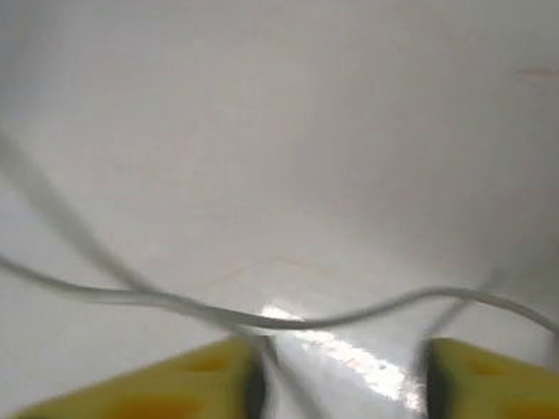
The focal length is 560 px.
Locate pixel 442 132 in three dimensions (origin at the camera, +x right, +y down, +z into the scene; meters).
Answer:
(0.044, -0.021, 0.146)

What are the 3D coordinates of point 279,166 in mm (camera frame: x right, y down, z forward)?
(0, -14, 175)

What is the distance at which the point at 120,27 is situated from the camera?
211 millimetres

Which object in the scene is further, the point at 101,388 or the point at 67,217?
the point at 67,217

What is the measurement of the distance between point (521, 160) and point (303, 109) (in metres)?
0.066

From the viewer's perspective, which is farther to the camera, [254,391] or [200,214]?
[200,214]

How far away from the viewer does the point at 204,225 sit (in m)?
0.192

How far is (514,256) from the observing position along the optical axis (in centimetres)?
13.7

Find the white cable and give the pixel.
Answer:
(327, 319)

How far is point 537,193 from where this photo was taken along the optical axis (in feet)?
0.436

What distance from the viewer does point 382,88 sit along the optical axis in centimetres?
15.4

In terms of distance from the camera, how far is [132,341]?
0.213 meters

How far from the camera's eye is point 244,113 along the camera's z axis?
0.182 meters

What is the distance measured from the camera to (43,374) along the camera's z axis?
0.793 ft

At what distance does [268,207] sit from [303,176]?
16mm

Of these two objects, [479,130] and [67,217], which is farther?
[67,217]

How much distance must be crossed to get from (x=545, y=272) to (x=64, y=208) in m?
0.181

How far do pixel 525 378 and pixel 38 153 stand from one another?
0.217 m
